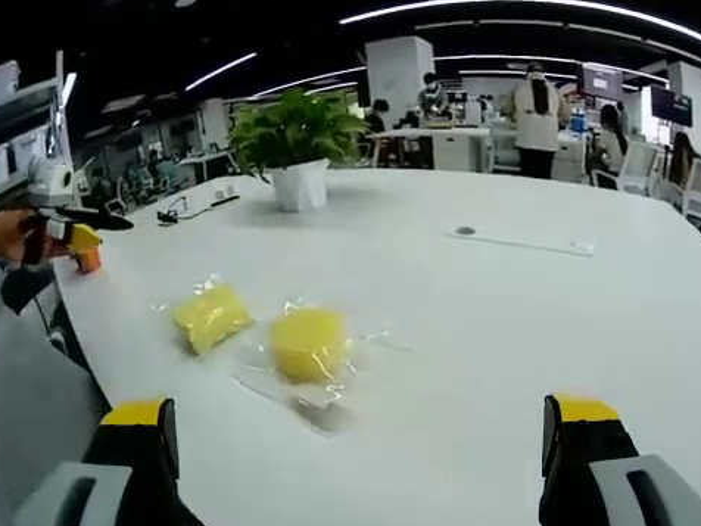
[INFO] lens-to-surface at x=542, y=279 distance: 15 inches
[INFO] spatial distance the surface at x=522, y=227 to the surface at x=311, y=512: 24 inches
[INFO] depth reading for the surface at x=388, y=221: 26 inches
